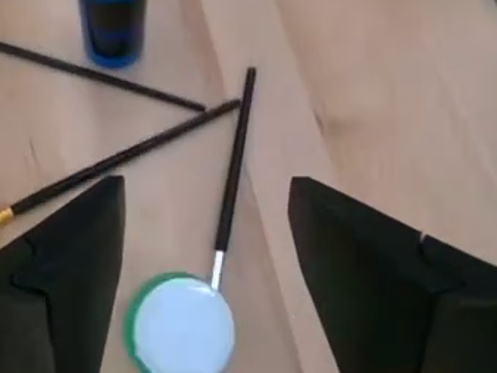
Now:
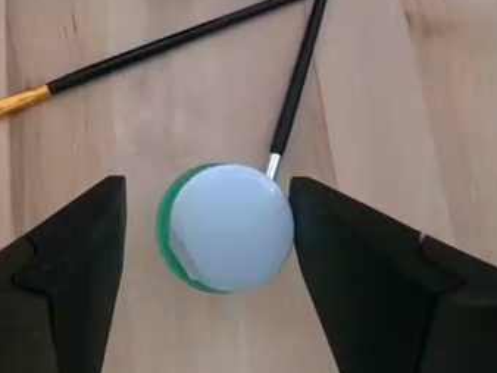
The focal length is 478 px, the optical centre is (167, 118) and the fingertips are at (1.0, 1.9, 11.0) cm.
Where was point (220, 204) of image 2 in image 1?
[176, 316]
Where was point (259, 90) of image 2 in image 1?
[200, 194]
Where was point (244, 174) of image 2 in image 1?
[194, 286]
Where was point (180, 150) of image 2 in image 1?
[135, 257]
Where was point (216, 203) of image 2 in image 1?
[173, 315]
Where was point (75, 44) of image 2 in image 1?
[34, 168]
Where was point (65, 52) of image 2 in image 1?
[25, 175]
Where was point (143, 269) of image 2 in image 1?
out of view
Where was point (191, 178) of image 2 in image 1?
[149, 293]
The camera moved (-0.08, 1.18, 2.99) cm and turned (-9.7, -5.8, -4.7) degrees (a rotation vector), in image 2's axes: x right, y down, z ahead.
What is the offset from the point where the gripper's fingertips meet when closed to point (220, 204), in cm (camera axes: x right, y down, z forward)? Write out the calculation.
Match in image 1: (176, 316)
Lens distortion: small
Without the rotation = (176, 316) rotated by (9.7, 5.8, 4.7) degrees = (211, 229)
Parallax in y = 229 - 204 = 25 px
Pixels from centre = 229 - 118 = 111 px
Depth = (focal length * move down - pixels from centre * move ahead) / parallax = (478 * 1.18 - 111 * 2.99) / 25 = (564.04 - 331.89) / 25 = 232.15 / 25 = 9.3 cm
Right of the camera = (x - centre x) * depth / focal length = (220 - 167) * 9.3 / 478 = 1.0 cm
Down from the camera = (y - centre y) * depth / focal length = (204 - 118) * 9.3 / 478 = 1.7 cm
From the fingertips = (right, down, depth) - fingertips = (1.0, 1.7, 9.3) - (1.0, 1.9, 11.0) = (0.0, -0.2, -1.7) cm
Between the fingers? yes
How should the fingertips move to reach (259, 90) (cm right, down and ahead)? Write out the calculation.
Match in image 1: (200, 194)
Lens distortion: small
Without the rotation = (200, 194) rotated by (9.7, 5.8, 4.7) degrees = (245, 117)
Parallax in y = 117 - 90 = 27 px
Pixels from centre = 117 - 118 = -1 px
Depth = (focal length * move down - pixels from centre * move ahead) / parallax = (478 * 1.18 - (-1) * 2.99) / 27 = (564.04 - (-2.99)) / 27 = 567.03 / 27 = 21.0 cm
Right of the camera = (x - centre x) * depth / focal length = (259 - 167) * 21.0 / 478 = 4.0 cm
Down from the camera = (y - centre y) * depth / focal length = (90 - 118) * 21.0 / 478 = -1.2 cm
From the fingertips = (right, down, depth) - fingertips = (4.0, -1.2, 21.0) - (1.0, 1.9, 11.0) = (3.0, -3.1, 10.0) cm
Between the fingers? no
